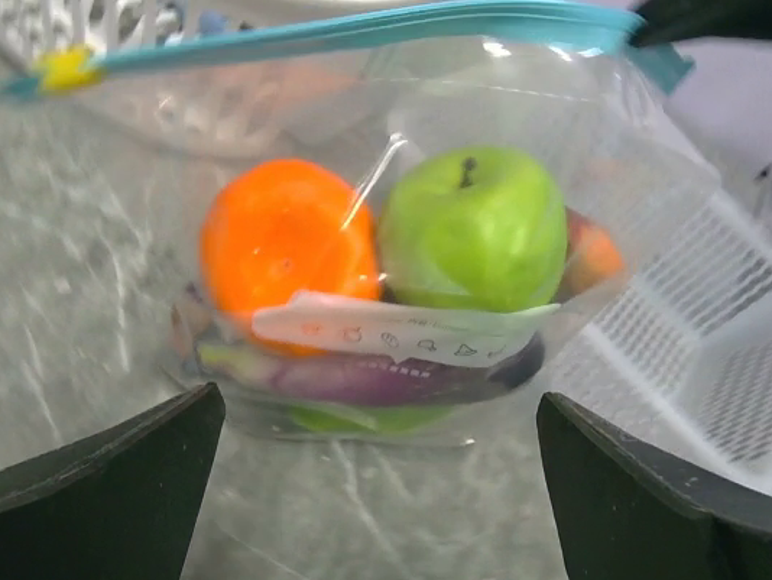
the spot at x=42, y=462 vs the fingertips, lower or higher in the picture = lower
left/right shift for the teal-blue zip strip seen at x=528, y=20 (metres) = right by 0.04
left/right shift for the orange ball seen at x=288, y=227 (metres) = left by 0.04
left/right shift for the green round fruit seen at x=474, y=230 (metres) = right by 0.03
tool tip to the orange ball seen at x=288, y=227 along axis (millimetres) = 94
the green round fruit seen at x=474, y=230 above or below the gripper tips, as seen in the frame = above
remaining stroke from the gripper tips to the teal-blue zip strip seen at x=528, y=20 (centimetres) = 11
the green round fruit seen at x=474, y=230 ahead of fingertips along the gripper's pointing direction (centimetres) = 8
